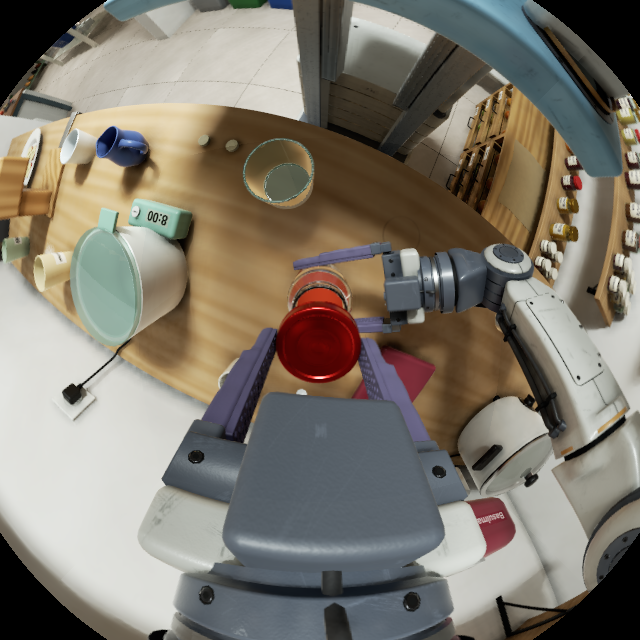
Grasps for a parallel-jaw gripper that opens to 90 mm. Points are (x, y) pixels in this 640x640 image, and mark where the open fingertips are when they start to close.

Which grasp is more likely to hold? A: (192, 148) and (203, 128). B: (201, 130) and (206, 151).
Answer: B

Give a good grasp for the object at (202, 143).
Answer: [[200, 151], [211, 131]]

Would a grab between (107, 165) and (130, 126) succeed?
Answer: Yes

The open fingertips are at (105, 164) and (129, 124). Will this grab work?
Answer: Yes

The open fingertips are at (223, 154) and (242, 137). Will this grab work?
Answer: Yes

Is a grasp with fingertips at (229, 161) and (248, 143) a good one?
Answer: No

